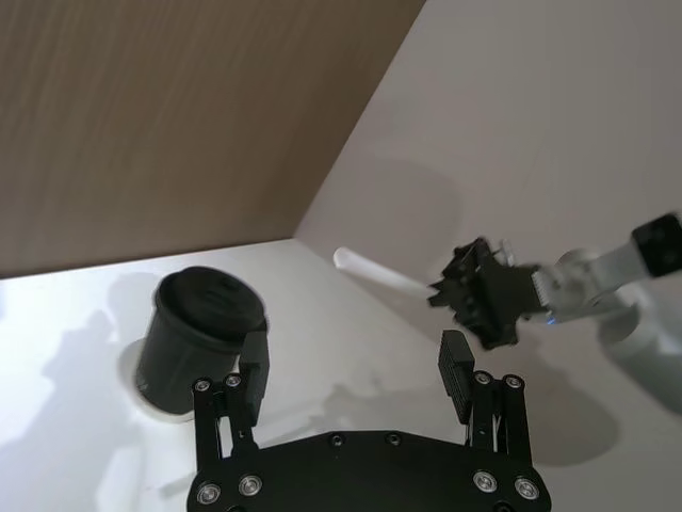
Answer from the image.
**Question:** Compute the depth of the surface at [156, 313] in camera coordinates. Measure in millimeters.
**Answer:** 303 mm

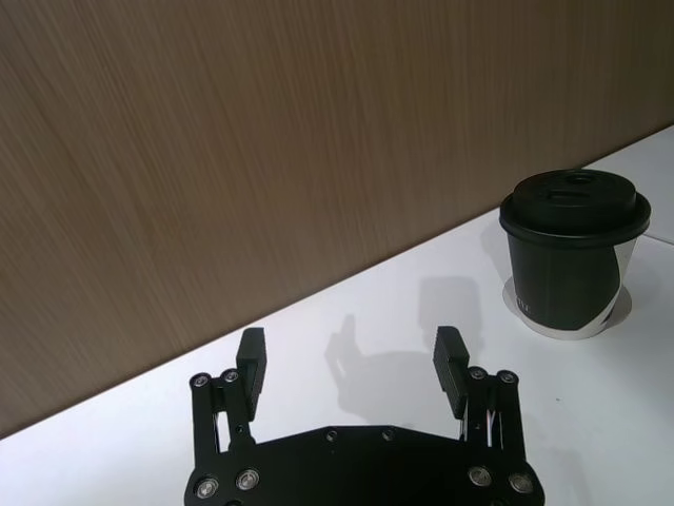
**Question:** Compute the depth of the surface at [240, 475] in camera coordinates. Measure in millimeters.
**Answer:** 110 mm

